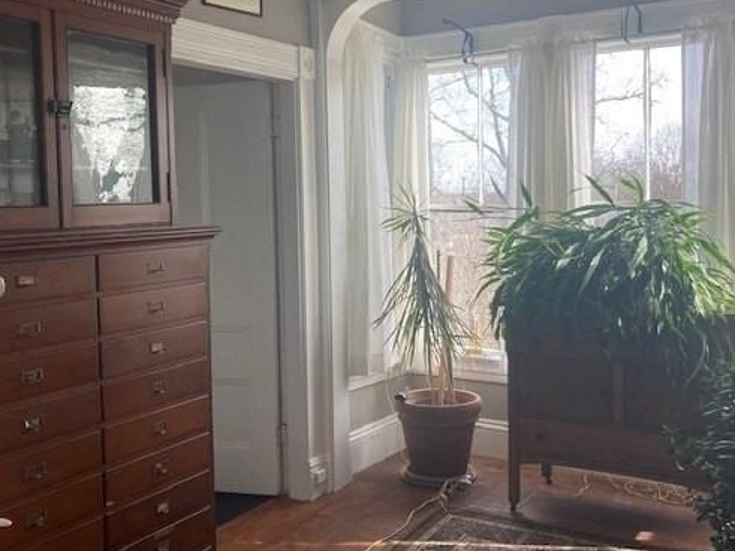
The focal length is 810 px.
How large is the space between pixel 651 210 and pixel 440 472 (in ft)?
5.33

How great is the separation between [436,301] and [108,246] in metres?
1.96

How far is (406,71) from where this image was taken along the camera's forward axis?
14.5 ft

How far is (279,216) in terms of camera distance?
12.5ft

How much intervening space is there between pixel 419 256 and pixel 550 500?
129 centimetres

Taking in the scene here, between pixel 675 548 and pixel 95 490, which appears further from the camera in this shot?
pixel 675 548

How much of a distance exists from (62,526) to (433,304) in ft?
6.99

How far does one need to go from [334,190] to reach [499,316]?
3.26 feet

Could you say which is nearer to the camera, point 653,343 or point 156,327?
point 156,327

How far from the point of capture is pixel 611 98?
3.98 m

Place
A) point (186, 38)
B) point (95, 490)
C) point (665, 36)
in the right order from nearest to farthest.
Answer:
point (95, 490) < point (186, 38) < point (665, 36)

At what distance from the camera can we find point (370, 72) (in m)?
4.13

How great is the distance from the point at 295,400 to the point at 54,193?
6.28 ft

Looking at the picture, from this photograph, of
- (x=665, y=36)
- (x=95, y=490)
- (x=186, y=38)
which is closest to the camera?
(x=95, y=490)

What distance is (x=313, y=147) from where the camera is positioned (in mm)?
3823

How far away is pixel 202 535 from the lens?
104 inches

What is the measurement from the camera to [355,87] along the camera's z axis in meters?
4.04

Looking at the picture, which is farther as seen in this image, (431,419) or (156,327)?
(431,419)

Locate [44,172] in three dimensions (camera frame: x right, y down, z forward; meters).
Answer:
(-0.87, -0.28, 2.19)

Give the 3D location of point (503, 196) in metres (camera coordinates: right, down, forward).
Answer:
(0.73, -0.42, 4.26)

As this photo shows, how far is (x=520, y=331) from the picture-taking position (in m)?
3.49

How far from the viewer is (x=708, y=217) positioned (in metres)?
3.37

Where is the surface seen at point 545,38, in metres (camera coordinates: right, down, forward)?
(0.90, -1.19, 3.98)
